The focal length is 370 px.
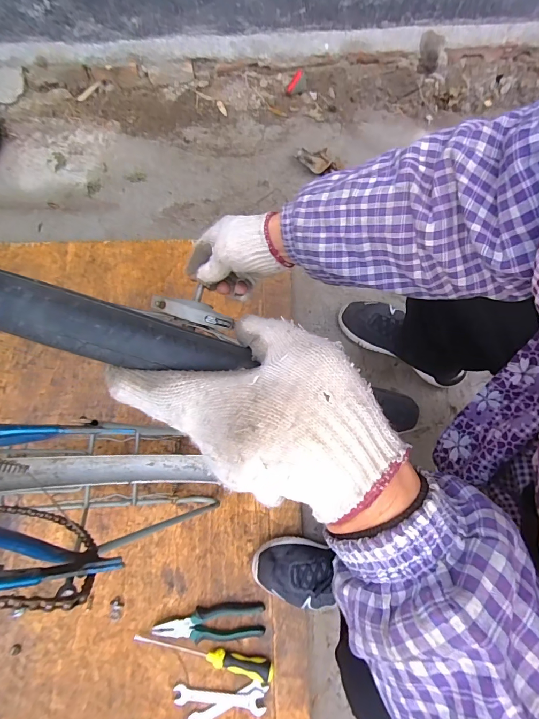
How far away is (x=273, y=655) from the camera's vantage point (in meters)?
0.649

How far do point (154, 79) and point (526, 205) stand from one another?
3.330 feet

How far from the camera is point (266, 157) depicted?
2.962ft

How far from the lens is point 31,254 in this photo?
0.822 meters

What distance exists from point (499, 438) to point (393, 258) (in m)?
0.230

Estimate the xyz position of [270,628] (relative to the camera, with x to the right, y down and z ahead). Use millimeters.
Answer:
(1, 487, 662)

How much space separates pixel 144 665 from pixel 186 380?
732 mm

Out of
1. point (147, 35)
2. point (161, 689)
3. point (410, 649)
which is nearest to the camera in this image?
point (410, 649)

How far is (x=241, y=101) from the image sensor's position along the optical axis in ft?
3.056

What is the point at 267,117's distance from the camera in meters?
0.928

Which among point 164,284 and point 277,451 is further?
point 164,284

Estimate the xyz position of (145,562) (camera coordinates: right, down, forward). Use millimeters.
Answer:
(-233, 382, 689)

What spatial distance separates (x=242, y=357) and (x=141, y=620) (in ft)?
2.277

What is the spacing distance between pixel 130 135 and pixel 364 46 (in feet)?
2.053

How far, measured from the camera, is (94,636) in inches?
26.08

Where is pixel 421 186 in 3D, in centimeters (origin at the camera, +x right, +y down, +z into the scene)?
(12.2, -13.9, 29.3)

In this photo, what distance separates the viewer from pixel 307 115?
3.073ft

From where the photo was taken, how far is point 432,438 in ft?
2.537

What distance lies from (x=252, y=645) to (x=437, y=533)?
65.0cm

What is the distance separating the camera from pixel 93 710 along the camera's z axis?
2.094 feet

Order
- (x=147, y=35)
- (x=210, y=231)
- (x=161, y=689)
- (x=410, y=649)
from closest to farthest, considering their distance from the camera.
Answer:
(x=410, y=649), (x=210, y=231), (x=161, y=689), (x=147, y=35)

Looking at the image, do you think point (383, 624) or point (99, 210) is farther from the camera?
point (99, 210)

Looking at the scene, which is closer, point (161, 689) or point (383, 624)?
point (383, 624)
